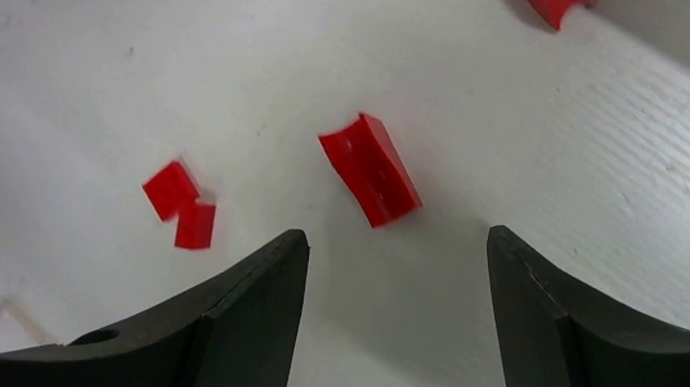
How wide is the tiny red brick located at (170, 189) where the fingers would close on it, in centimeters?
1.7 centimeters
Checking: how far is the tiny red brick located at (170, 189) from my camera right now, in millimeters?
178 millimeters
